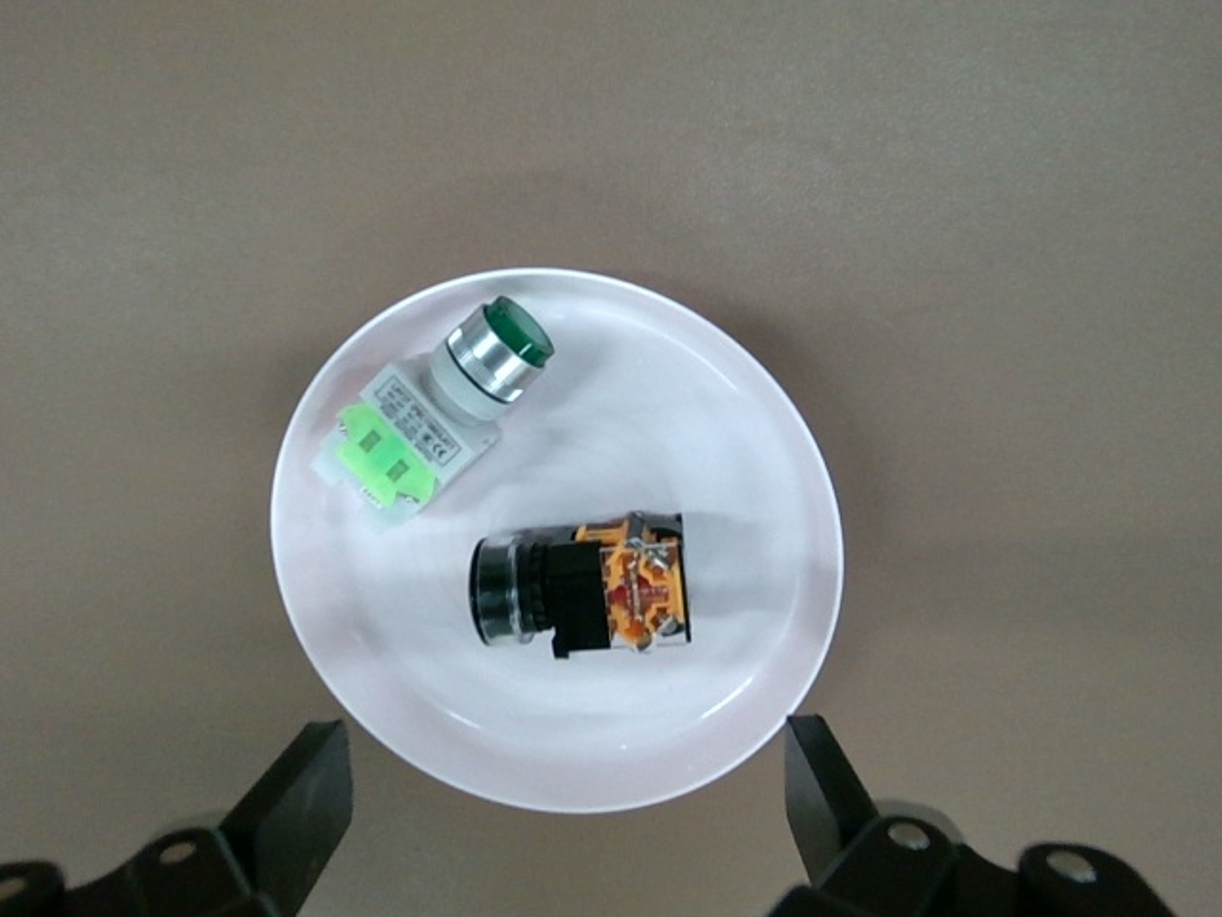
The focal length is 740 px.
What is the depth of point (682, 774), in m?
0.252
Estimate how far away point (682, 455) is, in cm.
23.5
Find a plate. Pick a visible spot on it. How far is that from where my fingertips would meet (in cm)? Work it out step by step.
Where the fingertips would meet: at (566, 730), depth ≈ 16.4 cm
Plate: at (652, 415), depth ≈ 23.3 cm
Ahead = object depth − fingertip depth = 23.3 − 16.4 = 6.9 cm
Right of the fingertips ≈ 2.2 cm
Down from the fingertips ≈ -7.4 cm
Distance = √(ahead² + right² + down²) = √(6.9² + 2.2² + (-7.4)²) = 10.4 cm
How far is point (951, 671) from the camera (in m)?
0.246
